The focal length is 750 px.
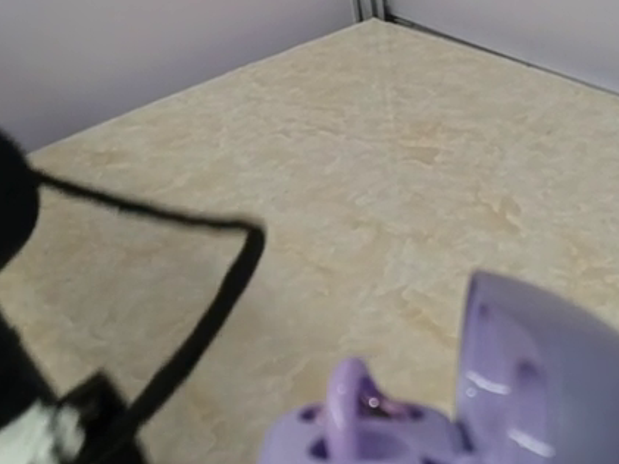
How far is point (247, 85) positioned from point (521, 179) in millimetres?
370

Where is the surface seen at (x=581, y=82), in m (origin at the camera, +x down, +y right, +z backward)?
(-0.153, 0.281, -0.737)

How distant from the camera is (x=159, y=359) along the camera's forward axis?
1.558 ft

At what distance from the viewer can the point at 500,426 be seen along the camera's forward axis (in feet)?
0.274

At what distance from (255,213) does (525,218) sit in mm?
212

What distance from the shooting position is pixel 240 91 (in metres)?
0.819

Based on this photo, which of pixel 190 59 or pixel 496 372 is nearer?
pixel 496 372

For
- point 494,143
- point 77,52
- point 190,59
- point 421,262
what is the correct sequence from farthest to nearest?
point 190,59 → point 77,52 → point 494,143 → point 421,262

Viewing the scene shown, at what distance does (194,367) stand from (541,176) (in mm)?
303

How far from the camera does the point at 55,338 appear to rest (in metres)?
0.511

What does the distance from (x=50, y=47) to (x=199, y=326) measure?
1.509 ft

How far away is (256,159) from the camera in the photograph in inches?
26.69

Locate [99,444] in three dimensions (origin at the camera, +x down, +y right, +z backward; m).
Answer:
(0.081, -0.081, -0.279)

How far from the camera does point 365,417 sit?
9.8 cm

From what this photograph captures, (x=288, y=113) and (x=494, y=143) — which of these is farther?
(x=288, y=113)

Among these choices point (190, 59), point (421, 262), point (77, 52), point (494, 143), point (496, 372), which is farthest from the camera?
point (190, 59)

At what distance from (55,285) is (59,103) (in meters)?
0.340

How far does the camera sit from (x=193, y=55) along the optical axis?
2.944ft

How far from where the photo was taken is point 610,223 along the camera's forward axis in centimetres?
50.3

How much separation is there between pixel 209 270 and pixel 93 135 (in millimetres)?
321

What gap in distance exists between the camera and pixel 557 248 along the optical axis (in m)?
0.493

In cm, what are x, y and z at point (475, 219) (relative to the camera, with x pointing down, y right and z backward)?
(-0.9, 12.1, -53.9)
